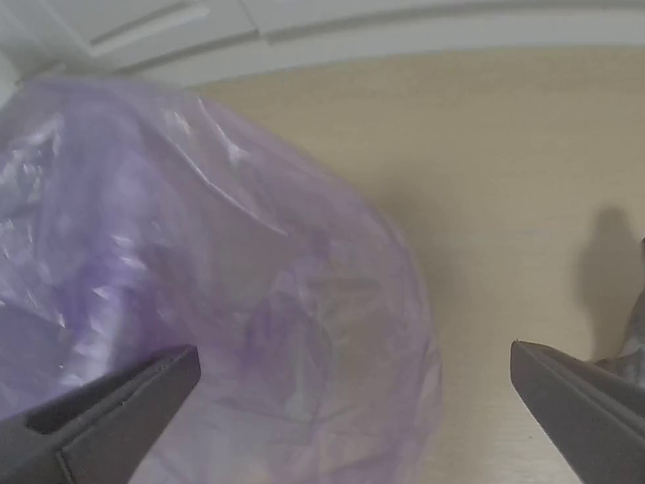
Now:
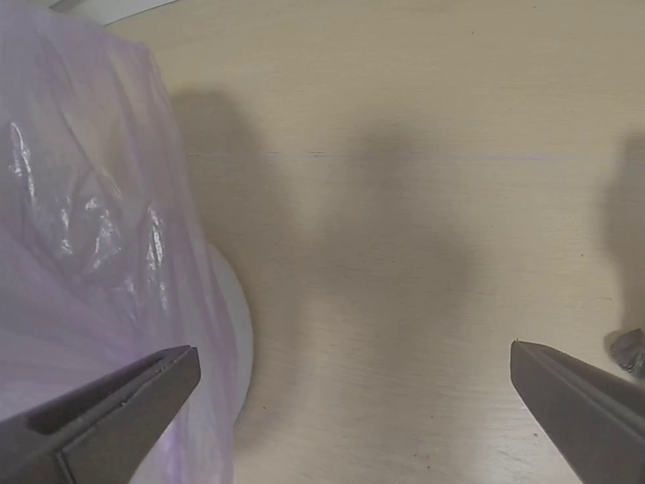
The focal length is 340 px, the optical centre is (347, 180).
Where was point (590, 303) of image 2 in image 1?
[567, 340]
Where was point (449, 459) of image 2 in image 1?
[464, 458]
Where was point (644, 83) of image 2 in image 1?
[617, 164]
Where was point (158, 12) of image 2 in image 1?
[209, 89]
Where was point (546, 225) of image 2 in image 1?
[534, 283]
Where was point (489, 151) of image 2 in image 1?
[492, 227]
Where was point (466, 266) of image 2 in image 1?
[474, 314]
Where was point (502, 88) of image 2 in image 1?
[502, 175]
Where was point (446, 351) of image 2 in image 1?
[460, 377]
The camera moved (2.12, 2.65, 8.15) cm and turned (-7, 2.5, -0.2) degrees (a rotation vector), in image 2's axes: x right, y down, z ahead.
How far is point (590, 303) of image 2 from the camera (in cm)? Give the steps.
Same point in image 1: (567, 340)
Lens distortion: too large to triangulate
Estimated depth ≈ 17.1 cm
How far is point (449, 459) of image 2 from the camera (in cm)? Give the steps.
Same point in image 1: (464, 458)
Lens distortion: too large to triangulate
Estimated depth ≈ 15.7 cm
